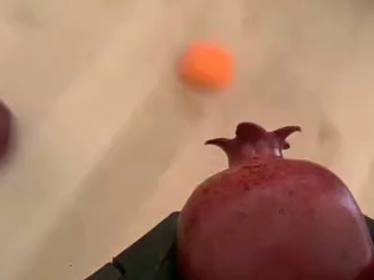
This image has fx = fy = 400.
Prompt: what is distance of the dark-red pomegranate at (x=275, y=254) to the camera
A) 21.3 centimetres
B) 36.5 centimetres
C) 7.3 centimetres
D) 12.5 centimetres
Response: C

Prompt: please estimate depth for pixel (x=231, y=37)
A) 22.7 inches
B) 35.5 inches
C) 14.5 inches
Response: C

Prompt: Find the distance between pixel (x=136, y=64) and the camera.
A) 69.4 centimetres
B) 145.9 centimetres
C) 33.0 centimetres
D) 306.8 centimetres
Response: C

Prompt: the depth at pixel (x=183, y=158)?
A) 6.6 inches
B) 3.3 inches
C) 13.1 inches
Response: C

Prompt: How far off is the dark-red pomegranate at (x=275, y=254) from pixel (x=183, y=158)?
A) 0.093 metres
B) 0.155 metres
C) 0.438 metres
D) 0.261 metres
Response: D

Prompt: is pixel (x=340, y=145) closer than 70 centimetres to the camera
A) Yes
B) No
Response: A

